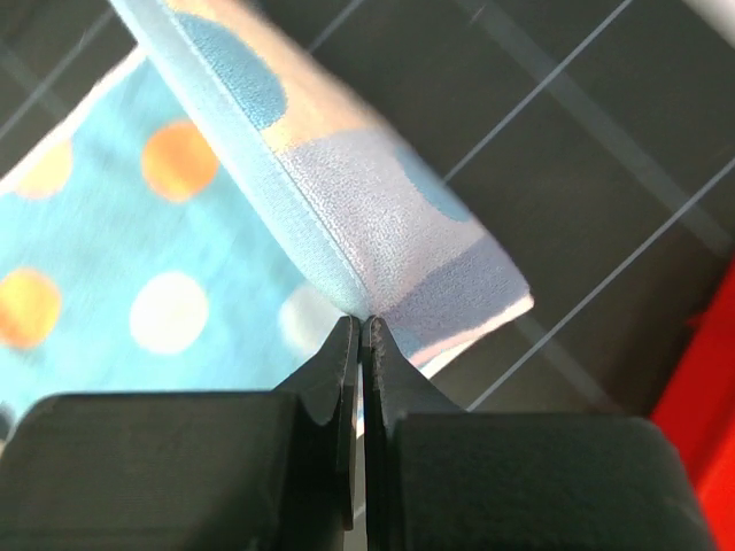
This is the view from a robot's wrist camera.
What is the range offset of the point at [335, 45] behind the point at [332, 124]? Roughly is fine.
0.11 m.
What is the range offset of the point at [242, 231] behind the point at [221, 149]? Roughly is fine.
0.13 m.
Find the real distance, not the image one, between the point at [335, 45] and the point at [137, 156]. Roughly is fine.
Around 0.14 m.
Need depth of the point at [123, 281] from the camera. Roughly is fine.
The camera is 0.27 m from the point at [123, 281].
Distance of the point at [451, 30] from the lens? Roughly is fine.
I'd estimate 0.25 m.
